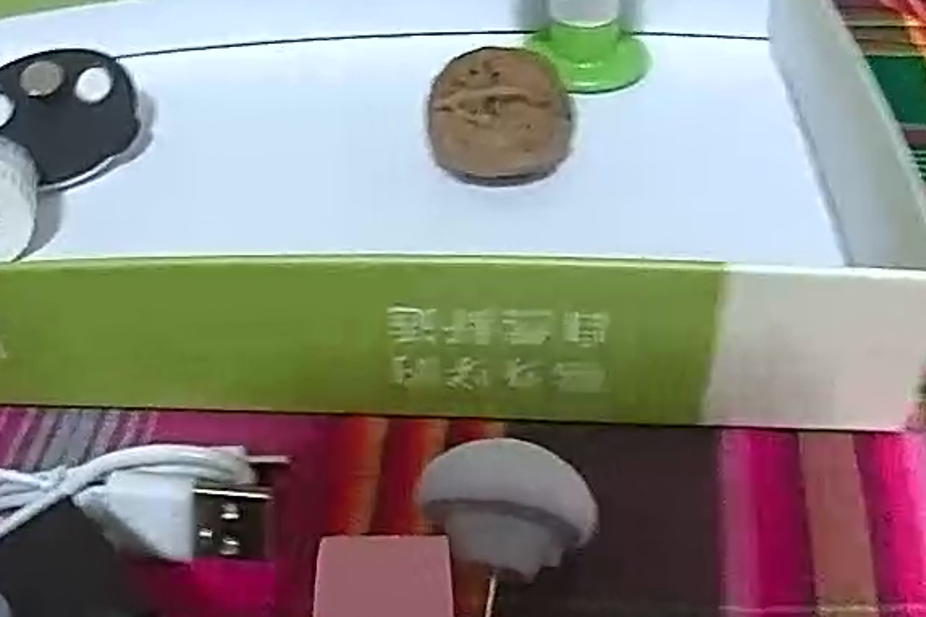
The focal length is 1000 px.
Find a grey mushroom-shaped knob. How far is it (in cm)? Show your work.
Pixel: (509, 501)
Edges: (459, 445), (556, 566)
Apparent size = sqrt((556 - 459)^2 + (566 - 445)^2) = 155 px
True size: about 2.3 cm
Distance = focal length * true size / apparent size = 1000 * 2.3 / 155 = 14.8 cm
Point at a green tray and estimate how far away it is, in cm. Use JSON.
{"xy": [315, 348], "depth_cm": 15.9}
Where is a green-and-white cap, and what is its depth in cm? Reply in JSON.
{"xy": [582, 16], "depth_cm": 22.4}
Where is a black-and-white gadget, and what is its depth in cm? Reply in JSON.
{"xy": [33, 146], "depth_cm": 22.4}
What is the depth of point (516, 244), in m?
0.199
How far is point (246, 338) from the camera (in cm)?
16.0
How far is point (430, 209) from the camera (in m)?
0.209
